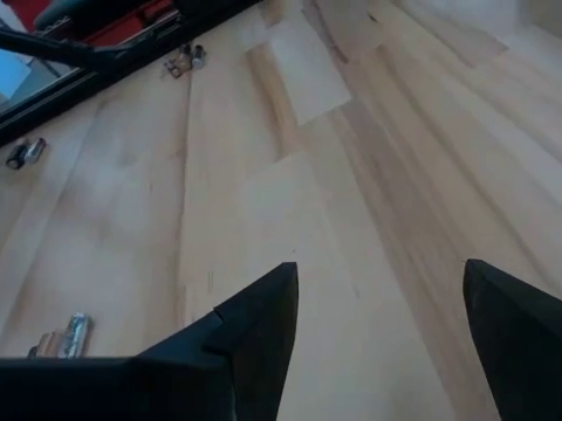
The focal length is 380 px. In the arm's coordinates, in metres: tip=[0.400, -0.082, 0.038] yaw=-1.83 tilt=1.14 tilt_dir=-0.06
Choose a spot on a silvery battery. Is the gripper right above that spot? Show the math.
Silvery battery: at (80, 323)
Going straight down, the gripper lands at: (416, 341)
Gap right in the picture ≈ -0.183 m
Gap up in the picture ≈ 0.035 m
Picture right, in the arm's axes = (cos(yaw), sin(yaw)) = (cos(-1.83), sin(-1.83)) = (-0.256, -0.967)
Picture up, in the arm's axes = (-sin(yaw), cos(yaw)) = (0.967, -0.256)
Move = gap right × picture right + gap up × picture up = -0.183 × (-0.256, -0.967) + 0.035 × (0.967, -0.256) = (0.081, 0.168) m
Goal = tip + move = (0.400, -0.082) + (0.081, 0.168) = (0.481, 0.086) m
Length of the move = √(0.081² + 0.168²) = 0.187 m
Lined up (within 0.02 m)? 0.187 ≥ 0.02, so no
